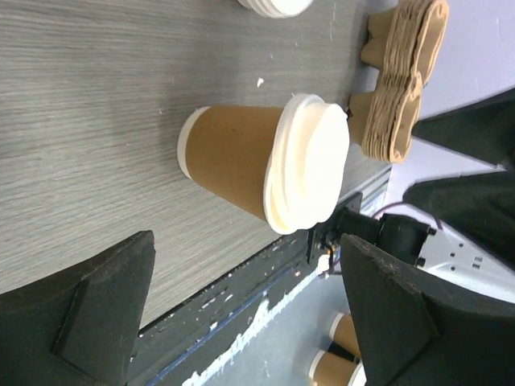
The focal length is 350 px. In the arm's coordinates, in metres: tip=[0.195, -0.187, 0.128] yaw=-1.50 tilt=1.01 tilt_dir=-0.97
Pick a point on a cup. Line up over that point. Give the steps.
Cup: at (262, 154)
Spot straight below the gripper: (93, 177)
Gap right in the picture ≈ 0.062 m
Gap up in the picture ≈ 0.014 m
Picture right, in the arm's axes = (cos(yaw), sin(yaw)) = (cos(-1.50), sin(-1.50)) = (0.071, -0.997)
Picture up, in the arm's axes = (-sin(yaw), cos(yaw)) = (0.997, 0.071)
Move = gap right × picture right + gap up × picture up = 0.062 × (0.071, -0.997) + 0.014 × (0.997, 0.071) = (0.018, -0.061) m
New position = tip + move = (0.195, -0.187) + (0.018, -0.061) = (0.213, -0.248) m
Distance to move = √(0.018² + (-0.061)²) = 0.064 m
Already lined up (within 0.02 m)? 0.064 ≥ 0.02, so no
